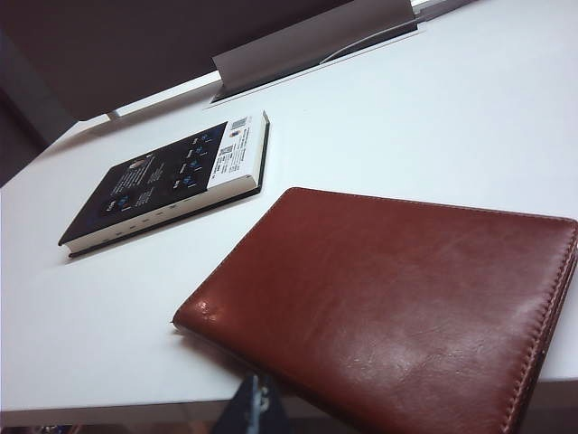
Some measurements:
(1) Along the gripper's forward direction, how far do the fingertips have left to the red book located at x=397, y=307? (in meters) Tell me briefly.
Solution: 0.100 m ahead.
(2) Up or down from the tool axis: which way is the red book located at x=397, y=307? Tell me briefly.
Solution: The gripper should go down.
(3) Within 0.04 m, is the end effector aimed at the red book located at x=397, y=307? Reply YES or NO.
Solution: NO
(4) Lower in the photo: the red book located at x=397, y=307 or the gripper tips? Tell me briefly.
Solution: The gripper tips are lower in the photo.
